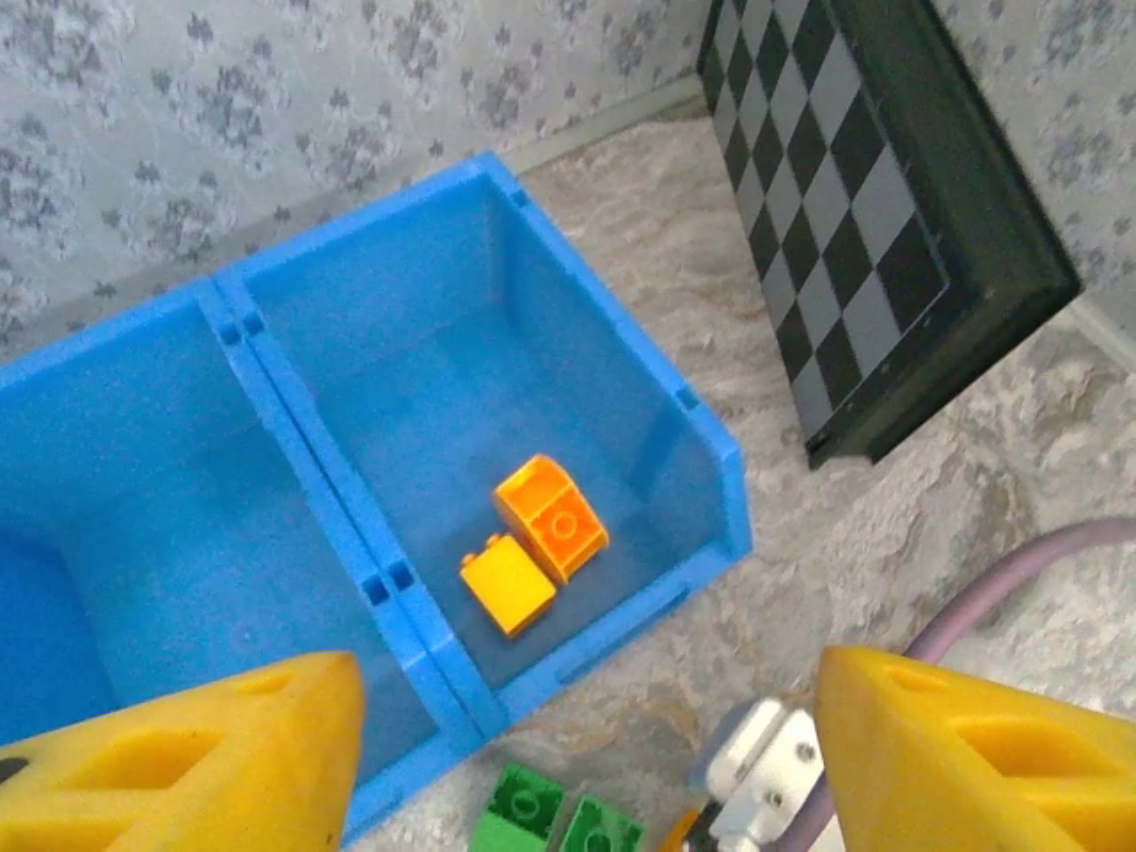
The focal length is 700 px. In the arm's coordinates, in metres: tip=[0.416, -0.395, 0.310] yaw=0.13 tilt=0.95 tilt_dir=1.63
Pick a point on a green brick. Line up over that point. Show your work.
Green brick: at (519, 817)
Going straight down, the gripper lands at: (539, 770)
Offset right in the picture: about -0.010 m
Offset up in the picture: about -0.019 m
Picture right, in the arm's axes = (cos(yaw), sin(yaw)) = (cos(0.13), sin(0.13)) = (0.992, 0.130)
Picture up, in the arm's axes = (-sin(yaw), cos(yaw)) = (-0.130, 0.992)
Move = offset right * picture right + offset up * picture up = -0.010 * (0.992, 0.130) + (-0.019) * (-0.130, 0.992) = (-0.007, -0.020) m
Target = tip + move = (0.416, -0.395) + (-0.007, -0.020) = (0.409, -0.415) m
Length of the move = sqrt((-0.007)^2 + (-0.020)^2) = 0.021 m
Lined up already (within 0.02 m)? 0.021 >= 0.02, so no
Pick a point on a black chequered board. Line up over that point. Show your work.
Black chequered board: at (849, 270)
Going straight down, the gripper lands at: (539, 770)
Offset right in the picture: about 0.152 m
Offset up in the picture: about 0.228 m
Picture right, in the arm's axes = (cos(yaw), sin(yaw)) = (cos(0.13), sin(0.13)) = (0.992, 0.130)
Picture up, in the arm's axes = (-sin(yaw), cos(yaw)) = (-0.130, 0.992)
Move = offset right * picture right + offset up * picture up = 0.152 * (0.992, 0.130) + 0.228 * (-0.130, 0.992) = (0.121, 0.246) m
Target = tip + move = (0.416, -0.395) + (0.121, 0.246) = (0.537, -0.149) m
Length of the move = sqrt(0.121^2 + 0.246^2) = 0.274 m
Lined up already (within 0.02 m)? 0.274 >= 0.02, so no
